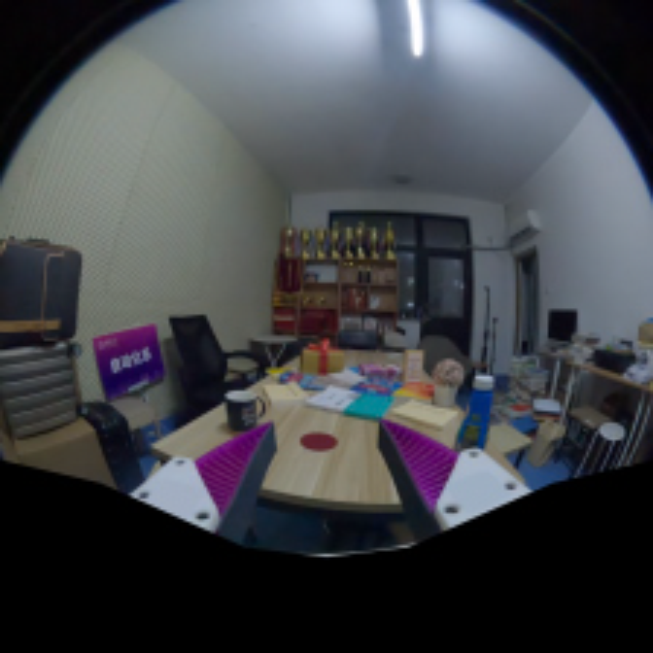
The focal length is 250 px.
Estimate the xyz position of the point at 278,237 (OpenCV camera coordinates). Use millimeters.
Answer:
(-770, -1355, 3739)

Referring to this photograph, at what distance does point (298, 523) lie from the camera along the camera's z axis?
100.1cm

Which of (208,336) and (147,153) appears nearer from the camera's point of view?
(147,153)

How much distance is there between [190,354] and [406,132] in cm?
294.4

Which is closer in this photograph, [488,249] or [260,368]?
[260,368]

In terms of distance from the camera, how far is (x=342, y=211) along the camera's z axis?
3.85 m

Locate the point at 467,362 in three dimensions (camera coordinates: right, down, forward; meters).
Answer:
(1.731, 0.469, 2.796)

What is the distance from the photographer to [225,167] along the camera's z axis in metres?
2.13

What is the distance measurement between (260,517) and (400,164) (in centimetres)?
382.6

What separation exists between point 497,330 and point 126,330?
4635mm

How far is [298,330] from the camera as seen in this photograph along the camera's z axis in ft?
12.38

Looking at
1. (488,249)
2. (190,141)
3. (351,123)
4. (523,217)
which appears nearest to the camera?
(190,141)

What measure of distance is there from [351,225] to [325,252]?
644 mm

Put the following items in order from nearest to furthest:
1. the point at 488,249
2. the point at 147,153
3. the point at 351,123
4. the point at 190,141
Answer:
the point at 147,153 → the point at 190,141 → the point at 351,123 → the point at 488,249

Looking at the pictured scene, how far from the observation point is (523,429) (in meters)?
1.35

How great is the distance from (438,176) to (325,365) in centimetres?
328.6

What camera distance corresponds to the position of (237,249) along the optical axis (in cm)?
267.6

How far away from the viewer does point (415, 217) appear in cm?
366.7

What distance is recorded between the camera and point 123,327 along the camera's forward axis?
1300 millimetres

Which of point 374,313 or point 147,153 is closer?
point 147,153

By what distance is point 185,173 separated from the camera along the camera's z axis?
1.60m

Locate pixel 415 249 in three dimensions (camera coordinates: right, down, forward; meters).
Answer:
(1.364, -1.186, 3.704)

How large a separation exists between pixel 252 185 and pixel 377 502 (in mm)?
3309
